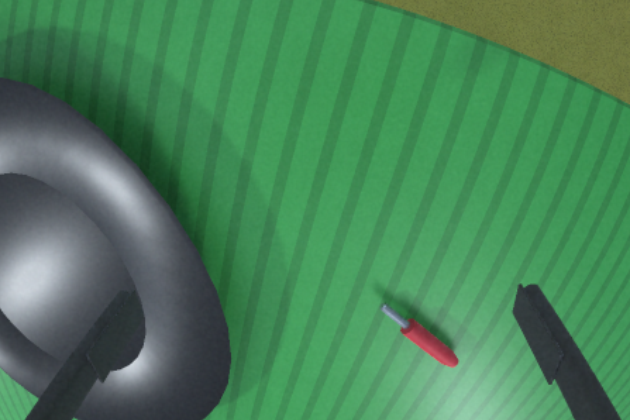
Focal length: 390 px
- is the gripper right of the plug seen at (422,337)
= no
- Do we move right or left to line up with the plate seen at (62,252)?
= left
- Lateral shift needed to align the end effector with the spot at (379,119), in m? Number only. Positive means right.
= +0.019
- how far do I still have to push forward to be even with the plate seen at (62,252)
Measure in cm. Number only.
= 5.5
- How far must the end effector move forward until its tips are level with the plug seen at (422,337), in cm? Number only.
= 5.3
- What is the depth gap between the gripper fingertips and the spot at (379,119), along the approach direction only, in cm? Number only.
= 6.2
